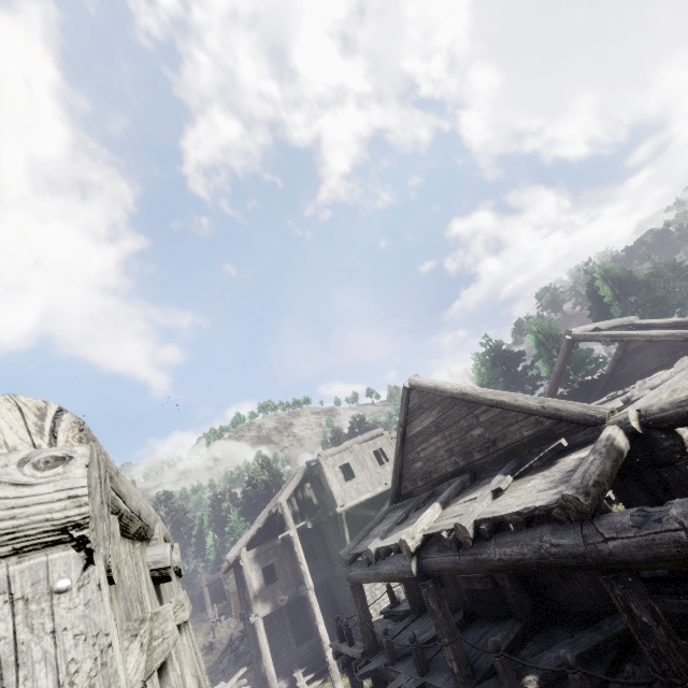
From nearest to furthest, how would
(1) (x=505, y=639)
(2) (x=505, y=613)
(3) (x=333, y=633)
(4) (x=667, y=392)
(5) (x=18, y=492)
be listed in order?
(5) (x=18, y=492) → (4) (x=667, y=392) → (1) (x=505, y=639) → (2) (x=505, y=613) → (3) (x=333, y=633)

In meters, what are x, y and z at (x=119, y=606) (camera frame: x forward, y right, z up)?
(1.47, -0.96, -1.12)

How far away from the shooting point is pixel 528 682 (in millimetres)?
5762

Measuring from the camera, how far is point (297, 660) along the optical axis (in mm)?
19281

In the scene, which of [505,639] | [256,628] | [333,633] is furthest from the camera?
[333,633]

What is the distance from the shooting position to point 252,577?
19.1 metres

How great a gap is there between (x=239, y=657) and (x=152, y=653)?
32536 mm

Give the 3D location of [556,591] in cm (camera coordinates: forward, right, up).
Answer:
(723, 446, -521)

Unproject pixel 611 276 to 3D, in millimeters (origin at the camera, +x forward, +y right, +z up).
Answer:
(30125, 23394, 5884)

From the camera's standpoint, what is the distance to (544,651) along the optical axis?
618 cm

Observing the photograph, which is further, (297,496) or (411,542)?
(297,496)

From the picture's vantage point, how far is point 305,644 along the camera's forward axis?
19.9 metres

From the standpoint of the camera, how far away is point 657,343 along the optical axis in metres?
16.3

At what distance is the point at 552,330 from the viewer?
24.5 m

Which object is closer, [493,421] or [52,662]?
[52,662]

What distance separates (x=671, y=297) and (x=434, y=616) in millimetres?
32185

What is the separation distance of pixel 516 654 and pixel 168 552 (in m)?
7.83

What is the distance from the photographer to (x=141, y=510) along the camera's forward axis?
2285mm

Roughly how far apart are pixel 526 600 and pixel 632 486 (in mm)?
3783

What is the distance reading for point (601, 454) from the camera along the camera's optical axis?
17.3 ft

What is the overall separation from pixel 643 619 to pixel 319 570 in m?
19.9

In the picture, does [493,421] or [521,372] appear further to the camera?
[521,372]

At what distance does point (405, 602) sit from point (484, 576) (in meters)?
6.00
